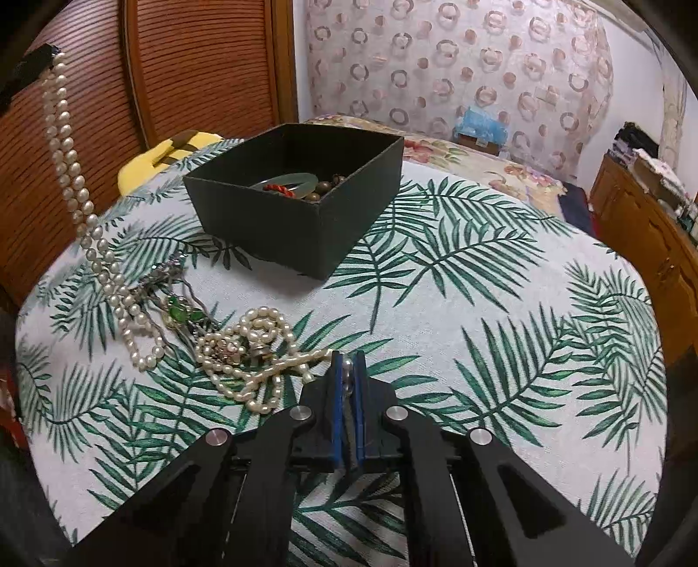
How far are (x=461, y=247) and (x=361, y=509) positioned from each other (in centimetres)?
18.0

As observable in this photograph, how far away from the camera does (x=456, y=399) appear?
4.61 inches

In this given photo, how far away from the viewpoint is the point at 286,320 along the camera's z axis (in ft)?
0.490

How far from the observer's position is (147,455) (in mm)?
93

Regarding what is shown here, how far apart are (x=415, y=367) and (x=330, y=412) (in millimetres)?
63

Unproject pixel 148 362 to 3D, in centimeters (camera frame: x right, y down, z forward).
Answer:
(-12.4, 4.2, 12.9)

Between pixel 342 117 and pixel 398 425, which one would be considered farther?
pixel 342 117

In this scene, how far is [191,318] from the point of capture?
0.456 feet

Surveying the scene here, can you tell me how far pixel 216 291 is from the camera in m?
0.164

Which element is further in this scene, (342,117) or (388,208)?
(342,117)

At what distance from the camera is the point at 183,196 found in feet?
0.851

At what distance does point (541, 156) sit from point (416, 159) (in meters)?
1.264

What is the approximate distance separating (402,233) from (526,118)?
1.994 metres

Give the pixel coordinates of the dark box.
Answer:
[297, 196]

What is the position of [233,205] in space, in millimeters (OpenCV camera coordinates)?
(-72, -57, 154)

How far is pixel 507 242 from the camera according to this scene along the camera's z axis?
7.45 inches

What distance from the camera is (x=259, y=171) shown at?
230mm

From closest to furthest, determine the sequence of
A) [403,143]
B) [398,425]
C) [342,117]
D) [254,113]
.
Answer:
[398,425]
[403,143]
[254,113]
[342,117]
